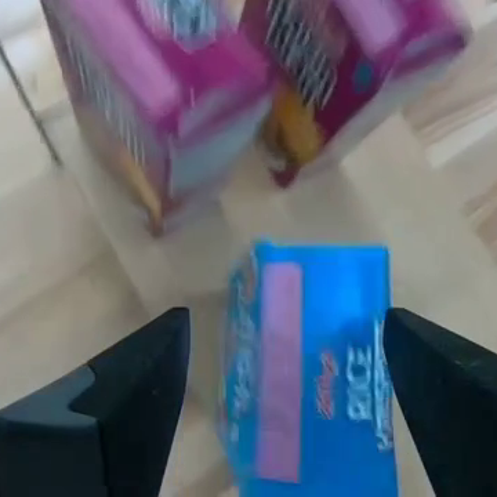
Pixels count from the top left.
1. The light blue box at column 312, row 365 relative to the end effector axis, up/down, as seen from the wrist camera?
1.1 centimetres down.
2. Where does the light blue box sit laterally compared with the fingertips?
0.5 centimetres to the right.
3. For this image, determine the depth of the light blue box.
About 11.5 centimetres.
